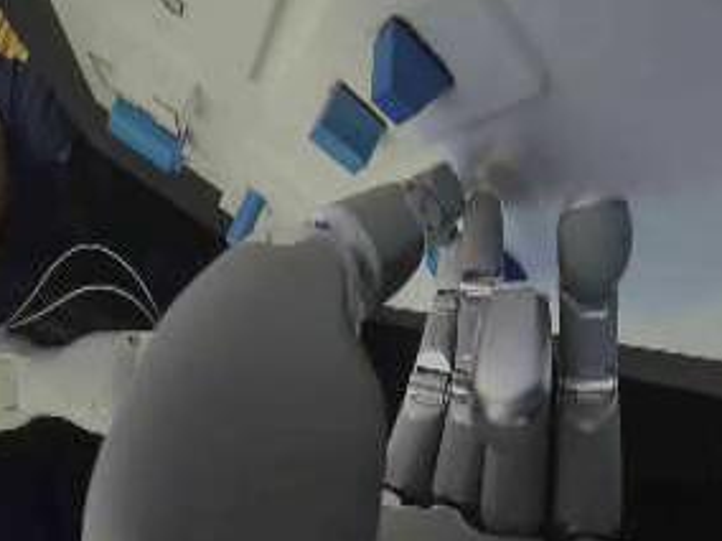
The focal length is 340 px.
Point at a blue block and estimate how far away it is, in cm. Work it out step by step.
Location: (408, 74)
Edges: (375, 45), (425, 102)
Span in the image = √((425 − 375)² + (102 − 45)²) = 76 px
Actual span ≈ 1.8 cm
Distance = focal length × actual span / span in the image = 340 × 1.8 / 76 = 8.1 cm
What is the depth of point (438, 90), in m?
0.084
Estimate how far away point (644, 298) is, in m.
0.122
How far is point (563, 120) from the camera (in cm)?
8.3
